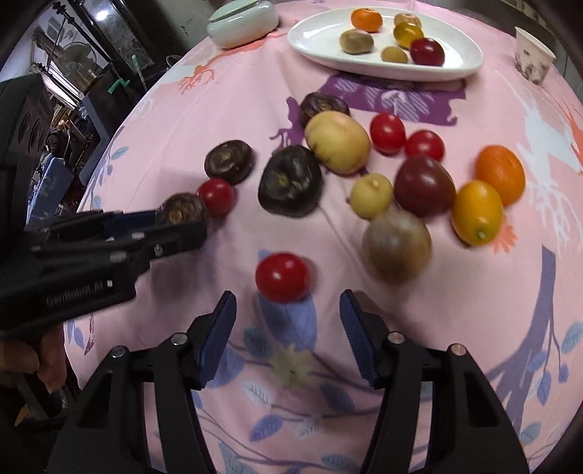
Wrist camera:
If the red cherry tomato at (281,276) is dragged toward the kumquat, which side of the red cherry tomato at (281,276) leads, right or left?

right

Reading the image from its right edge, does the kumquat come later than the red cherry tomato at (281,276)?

no

